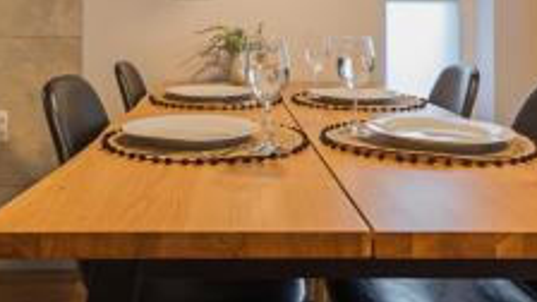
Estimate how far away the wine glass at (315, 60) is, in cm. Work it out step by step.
Endpoints: (316, 40), (316, 86)
Actual span: about 10.5 cm
Apparent span = 86 - 40 = 46 px
Focal length: about 690 px
Depth = focal length * actual span / apparent span = 690 * 10.5 / 46 = 157.5 cm
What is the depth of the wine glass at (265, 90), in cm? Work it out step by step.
Endpoints: (262, 40), (274, 153)
Actual span: about 19.4 cm
Apparent span = sqrt((274 - 262)^2 + (153 - 40)^2) = 114 px
Depth = focal length * actual span / apparent span = 690 * 19.4 / 114 = 117.4 cm
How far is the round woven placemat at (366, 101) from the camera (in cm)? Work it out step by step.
Endpoints: (291, 99), (424, 103)
Actual span: about 34.9 cm
Apparent span = sqrt((424 - 291)^2 + (103 - 99)^2) = 133 px
Depth = focal length * actual span / apparent span = 690 * 34.9 / 133 = 181.1 cm
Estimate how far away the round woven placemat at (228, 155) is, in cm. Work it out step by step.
Endpoints: (101, 147), (309, 143)
Actual span: about 32.5 cm
Apparent span = sqrt((309 - 101)^2 + (147 - 143)^2) = 208 px
Depth = focal length * actual span / apparent span = 690 * 32.5 / 208 = 107.8 cm
